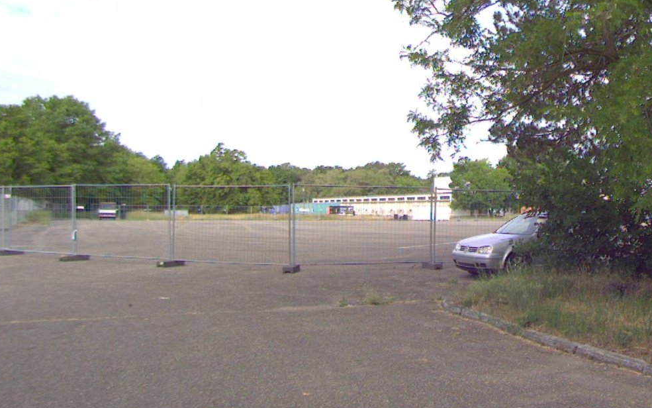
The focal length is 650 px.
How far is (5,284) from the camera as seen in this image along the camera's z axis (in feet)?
41.5

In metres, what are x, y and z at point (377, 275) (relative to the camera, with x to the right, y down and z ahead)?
(1.09, 1.42, 13.56)

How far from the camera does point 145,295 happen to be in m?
11.2

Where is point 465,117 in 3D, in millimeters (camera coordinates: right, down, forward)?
(2545, -1527, 11702)

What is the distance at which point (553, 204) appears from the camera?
10.2m

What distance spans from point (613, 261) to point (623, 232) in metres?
0.62

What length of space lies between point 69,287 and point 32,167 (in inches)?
2777

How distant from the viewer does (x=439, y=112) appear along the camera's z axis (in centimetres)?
1201

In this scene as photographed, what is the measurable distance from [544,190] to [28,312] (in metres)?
7.83

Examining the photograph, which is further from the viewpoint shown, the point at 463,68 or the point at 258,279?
the point at 258,279

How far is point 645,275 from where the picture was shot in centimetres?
911

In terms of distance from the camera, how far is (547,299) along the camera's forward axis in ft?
27.7

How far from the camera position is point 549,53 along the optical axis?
9.39 m

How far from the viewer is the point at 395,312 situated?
9168mm

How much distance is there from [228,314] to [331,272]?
4.99 metres

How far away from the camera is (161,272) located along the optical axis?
14430mm

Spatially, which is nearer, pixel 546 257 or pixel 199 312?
pixel 199 312

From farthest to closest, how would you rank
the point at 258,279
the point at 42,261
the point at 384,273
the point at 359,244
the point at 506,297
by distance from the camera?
the point at 359,244
the point at 42,261
the point at 384,273
the point at 258,279
the point at 506,297

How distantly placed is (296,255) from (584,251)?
8.41m

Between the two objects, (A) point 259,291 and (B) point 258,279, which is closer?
(A) point 259,291

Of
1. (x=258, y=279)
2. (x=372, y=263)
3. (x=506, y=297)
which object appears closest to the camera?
(x=506, y=297)

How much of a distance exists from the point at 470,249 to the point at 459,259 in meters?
0.75

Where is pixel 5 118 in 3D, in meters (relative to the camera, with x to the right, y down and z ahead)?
(-31.74, -8.41, 73.70)
